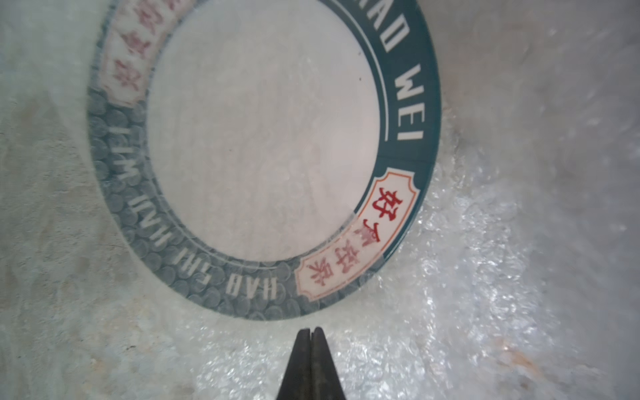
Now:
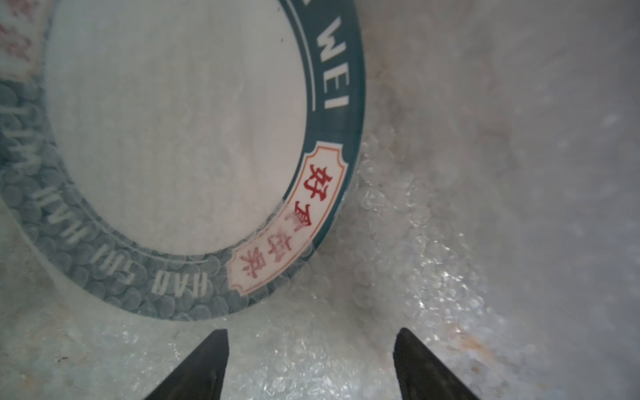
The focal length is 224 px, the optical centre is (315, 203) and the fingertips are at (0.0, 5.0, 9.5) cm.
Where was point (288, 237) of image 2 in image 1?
[355, 251]
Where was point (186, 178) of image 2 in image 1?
[264, 193]
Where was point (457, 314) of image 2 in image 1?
[506, 332]
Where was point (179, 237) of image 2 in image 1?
[254, 244]
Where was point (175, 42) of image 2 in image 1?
[265, 78]
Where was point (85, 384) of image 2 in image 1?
[148, 372]
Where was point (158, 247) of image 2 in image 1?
[234, 252]
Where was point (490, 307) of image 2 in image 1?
[538, 327]
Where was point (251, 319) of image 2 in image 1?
[319, 322]
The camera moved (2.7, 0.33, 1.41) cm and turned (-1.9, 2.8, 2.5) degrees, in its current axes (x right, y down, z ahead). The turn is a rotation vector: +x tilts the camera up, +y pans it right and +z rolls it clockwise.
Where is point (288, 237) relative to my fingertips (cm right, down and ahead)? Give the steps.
Same point in image 1: (355, 251)
Lens distortion: small
Corrected for the turn = (355, 251) rotated by (1.9, -2.8, -2.5) degrees = (345, 241)
Disparity in x = 345 - 288 = 57 px
Pixels from centre = 345 - 315 = 30 px
Depth = (focal length * move right - pixels from centre * move ahead) / disparity = (224 * 2.7 - 30 * 1.41) / 57 = (604.8 - 42.3) / 57 = 562.5 / 57 = 9.9 cm
Right of the camera = (x - centre x) * depth / focal length = (288 - 315) * 9.9 / 224 = -1.2 cm
Down from the camera = (y - centre y) * depth / focal length = (237 - 203) * 9.9 / 224 = 1.5 cm
Offset = (right, down, depth) - fingertips = (-1.2, 1.5, 9.9) - (0.0, 5.0, 9.5) = (-1.2, -3.5, 0.4) cm
Between the fingers? no
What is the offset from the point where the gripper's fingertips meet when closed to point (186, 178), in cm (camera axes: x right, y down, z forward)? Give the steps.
Same point in image 1: (264, 193)
Lens distortion: small
Corrected for the turn = (264, 193) rotated by (1.9, -2.8, -2.5) degrees = (252, 188)
Disparity in x = 252 - 186 = 66 px
Pixels from centre = 252 - 315 = -63 px
Depth = (focal length * move right - pixels from centre * move ahead) / disparity = (224 * 2.7 - (-63) * 1.41) / 66 = (604.8 - (-88.83)) / 66 = 693.63 / 66 = 10.5 cm
Right of the camera = (x - centre x) * depth / focal length = (186 - 315) * 10.5 / 224 = -6.0 cm
Down from the camera = (y - centre y) * depth / focal length = (178 - 203) * 10.5 / 224 = -1.2 cm
Offset = (right, down, depth) - fingertips = (-6.0, -1.2, 10.5) - (0.0, 5.0, 9.5) = (-6.0, -6.2, 1.0) cm
Between the fingers? no
